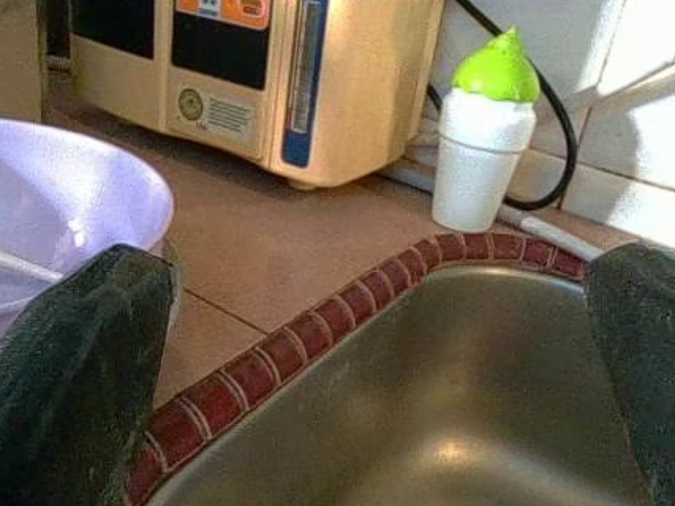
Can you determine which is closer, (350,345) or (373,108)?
(350,345)

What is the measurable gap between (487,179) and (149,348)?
0.986 ft

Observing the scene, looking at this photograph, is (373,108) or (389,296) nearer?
(389,296)

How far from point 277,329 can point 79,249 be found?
0.084 metres

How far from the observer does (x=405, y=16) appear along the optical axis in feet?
1.154

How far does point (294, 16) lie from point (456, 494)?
0.906ft

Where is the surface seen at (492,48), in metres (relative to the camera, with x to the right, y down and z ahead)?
(0.085, -0.113, 0.346)

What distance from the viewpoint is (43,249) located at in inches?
9.91

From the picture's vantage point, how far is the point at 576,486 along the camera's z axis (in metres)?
0.368

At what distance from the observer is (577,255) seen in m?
0.368

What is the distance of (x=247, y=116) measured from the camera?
0.357 m

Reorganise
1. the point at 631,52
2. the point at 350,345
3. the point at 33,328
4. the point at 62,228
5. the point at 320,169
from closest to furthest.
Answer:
the point at 33,328
the point at 62,228
the point at 350,345
the point at 320,169
the point at 631,52

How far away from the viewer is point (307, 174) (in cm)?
35.1

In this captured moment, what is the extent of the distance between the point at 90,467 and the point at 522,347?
0.325 m

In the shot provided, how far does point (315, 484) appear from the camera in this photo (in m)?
0.297

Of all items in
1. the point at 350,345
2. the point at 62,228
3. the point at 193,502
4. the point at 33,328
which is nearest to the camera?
the point at 33,328

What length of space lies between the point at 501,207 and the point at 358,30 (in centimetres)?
14.3

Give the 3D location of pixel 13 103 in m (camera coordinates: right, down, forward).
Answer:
(-0.189, -0.087, 0.363)

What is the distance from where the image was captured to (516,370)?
370 mm

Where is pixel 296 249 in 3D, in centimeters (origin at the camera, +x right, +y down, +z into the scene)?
(-2.1, -0.2, 32.9)

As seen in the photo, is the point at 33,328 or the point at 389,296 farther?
the point at 389,296

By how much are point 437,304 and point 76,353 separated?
296mm

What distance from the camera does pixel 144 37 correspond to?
1.245 ft
